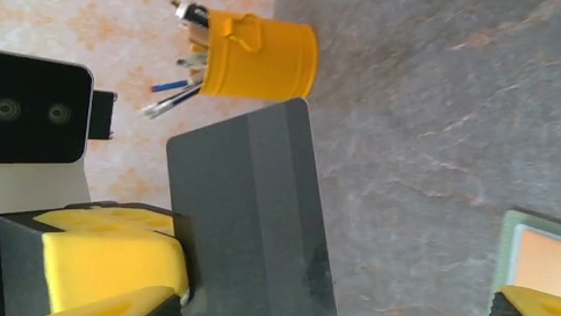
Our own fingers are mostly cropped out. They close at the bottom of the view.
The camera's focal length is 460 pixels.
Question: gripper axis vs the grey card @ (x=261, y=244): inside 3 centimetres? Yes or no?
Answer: Yes

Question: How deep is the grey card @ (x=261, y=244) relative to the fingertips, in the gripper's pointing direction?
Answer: 1.9 centimetres

